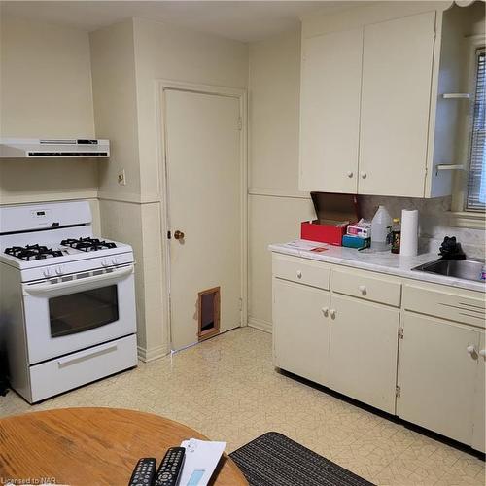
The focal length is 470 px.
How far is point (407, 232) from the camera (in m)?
2.830
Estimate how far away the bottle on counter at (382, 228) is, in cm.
299.6
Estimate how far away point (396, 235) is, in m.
2.912
